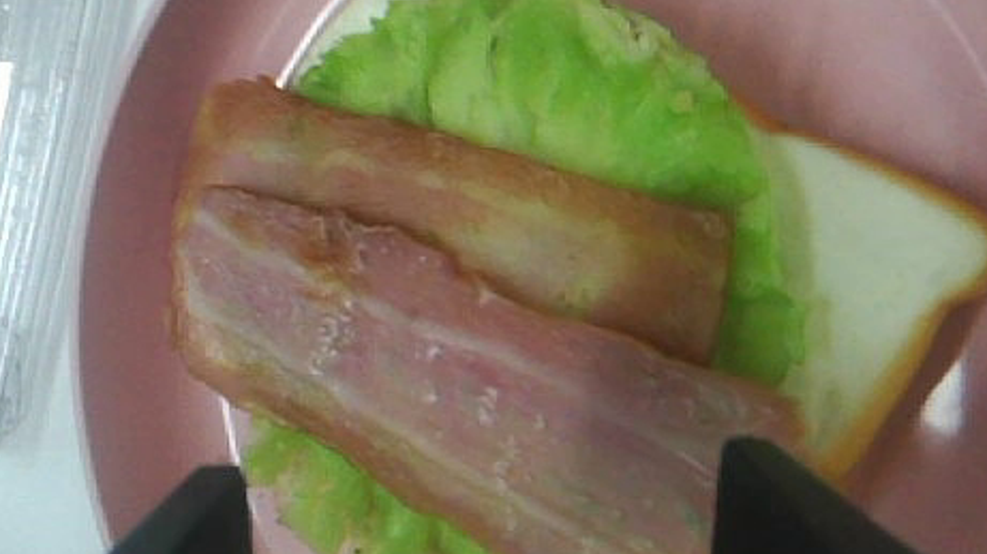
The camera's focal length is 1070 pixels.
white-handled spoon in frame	No.
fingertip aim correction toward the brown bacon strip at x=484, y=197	Right 0.2 inches and up 0.5 inches.
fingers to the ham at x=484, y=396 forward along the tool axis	2.4 inches.
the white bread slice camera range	6.5 inches.
